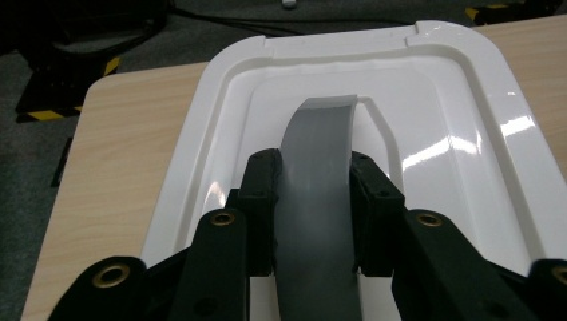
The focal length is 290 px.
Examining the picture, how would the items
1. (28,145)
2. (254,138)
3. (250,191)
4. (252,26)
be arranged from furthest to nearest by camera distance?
(252,26)
(28,145)
(254,138)
(250,191)

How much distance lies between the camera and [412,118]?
0.200m

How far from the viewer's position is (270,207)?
78 mm

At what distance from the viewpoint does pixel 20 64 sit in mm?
1341

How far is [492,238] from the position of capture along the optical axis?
5.98 inches

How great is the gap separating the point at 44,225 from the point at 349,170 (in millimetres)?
1137

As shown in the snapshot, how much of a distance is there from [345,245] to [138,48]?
1566 millimetres

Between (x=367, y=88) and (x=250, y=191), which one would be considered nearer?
(x=250, y=191)

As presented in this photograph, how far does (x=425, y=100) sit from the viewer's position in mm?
207

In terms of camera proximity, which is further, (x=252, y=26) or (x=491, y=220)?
(x=252, y=26)

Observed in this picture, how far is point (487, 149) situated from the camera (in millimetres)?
182

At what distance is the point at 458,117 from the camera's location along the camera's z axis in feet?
0.647

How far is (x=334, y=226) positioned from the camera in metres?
0.088

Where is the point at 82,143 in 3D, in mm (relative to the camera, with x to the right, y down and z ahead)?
(-187, -16, 268)

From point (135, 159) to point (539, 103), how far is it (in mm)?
382

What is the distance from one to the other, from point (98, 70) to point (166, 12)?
469mm

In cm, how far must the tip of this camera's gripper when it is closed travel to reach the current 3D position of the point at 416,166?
9.9

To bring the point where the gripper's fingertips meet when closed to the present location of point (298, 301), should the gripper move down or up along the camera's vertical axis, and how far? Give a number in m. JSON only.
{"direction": "down", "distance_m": 0.033}

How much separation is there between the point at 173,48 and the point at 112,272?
1493 millimetres

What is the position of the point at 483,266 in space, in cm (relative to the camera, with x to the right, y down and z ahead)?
(3.9, 2.1, 5.7)

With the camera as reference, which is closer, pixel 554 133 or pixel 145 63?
pixel 554 133

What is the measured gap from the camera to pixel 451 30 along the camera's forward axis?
22.9 cm

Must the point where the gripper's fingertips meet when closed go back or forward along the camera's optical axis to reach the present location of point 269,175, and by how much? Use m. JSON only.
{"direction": "back", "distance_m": 0.025}

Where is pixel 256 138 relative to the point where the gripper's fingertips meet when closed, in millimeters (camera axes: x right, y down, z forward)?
(-29, -23, 94)

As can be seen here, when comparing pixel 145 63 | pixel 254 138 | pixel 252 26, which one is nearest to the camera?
pixel 254 138

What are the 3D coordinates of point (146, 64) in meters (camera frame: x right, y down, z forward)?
(-0.619, -0.433, 1.303)

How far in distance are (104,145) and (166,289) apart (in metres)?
0.246
